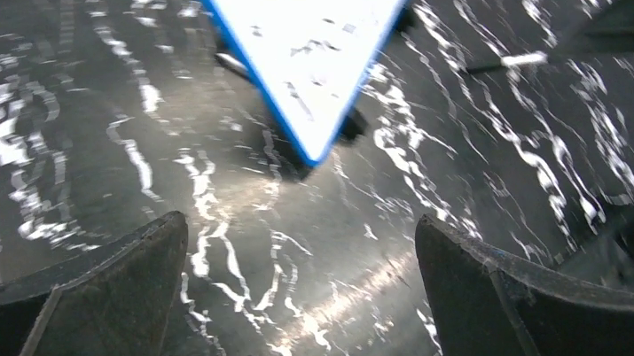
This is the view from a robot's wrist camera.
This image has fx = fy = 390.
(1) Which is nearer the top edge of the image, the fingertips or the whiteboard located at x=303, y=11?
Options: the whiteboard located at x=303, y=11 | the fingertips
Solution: the whiteboard located at x=303, y=11
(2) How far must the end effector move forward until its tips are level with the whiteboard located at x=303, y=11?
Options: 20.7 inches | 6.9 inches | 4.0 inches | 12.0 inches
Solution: 6.9 inches
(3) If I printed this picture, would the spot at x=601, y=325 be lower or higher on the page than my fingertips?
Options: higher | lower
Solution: lower
